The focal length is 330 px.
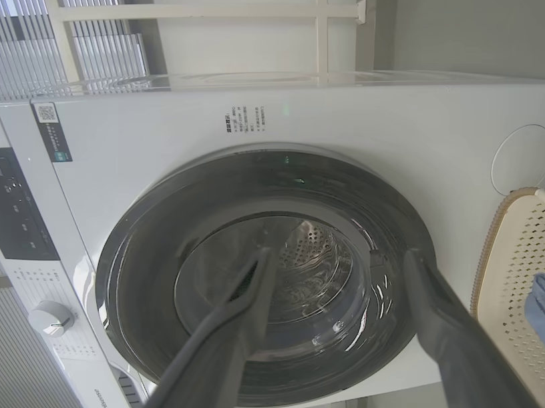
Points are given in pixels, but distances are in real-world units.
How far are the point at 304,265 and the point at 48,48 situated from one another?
919 millimetres

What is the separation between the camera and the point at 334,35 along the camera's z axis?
1.09 metres

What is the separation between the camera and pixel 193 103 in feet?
1.25

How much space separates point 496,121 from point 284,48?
0.85 meters

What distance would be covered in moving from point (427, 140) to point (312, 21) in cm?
84.2

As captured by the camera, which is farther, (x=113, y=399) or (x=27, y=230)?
(x=113, y=399)

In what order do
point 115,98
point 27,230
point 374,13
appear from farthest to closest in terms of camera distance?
point 374,13 → point 27,230 → point 115,98

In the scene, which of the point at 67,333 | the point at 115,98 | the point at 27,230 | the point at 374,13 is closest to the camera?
the point at 115,98

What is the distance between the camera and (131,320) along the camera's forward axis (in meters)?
0.46

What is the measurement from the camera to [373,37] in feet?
3.27

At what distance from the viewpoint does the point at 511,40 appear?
505mm

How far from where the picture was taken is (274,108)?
38.2 cm

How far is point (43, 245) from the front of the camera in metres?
0.45

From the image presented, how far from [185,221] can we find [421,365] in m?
0.50

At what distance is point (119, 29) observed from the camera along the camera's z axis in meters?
0.90

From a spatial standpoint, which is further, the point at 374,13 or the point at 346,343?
the point at 374,13

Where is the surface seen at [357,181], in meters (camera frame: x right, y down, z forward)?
(0.097, -0.026, 0.372)

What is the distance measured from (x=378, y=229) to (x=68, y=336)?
458 mm

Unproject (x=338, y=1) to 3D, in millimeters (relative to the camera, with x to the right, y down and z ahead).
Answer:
(211, -655, 1045)

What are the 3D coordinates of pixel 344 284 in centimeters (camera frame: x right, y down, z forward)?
(12.0, 13.7, 54.9)

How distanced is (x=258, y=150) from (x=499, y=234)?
350mm

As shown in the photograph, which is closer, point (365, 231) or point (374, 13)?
point (365, 231)

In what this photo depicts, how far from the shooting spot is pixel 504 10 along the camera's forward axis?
0.51 metres
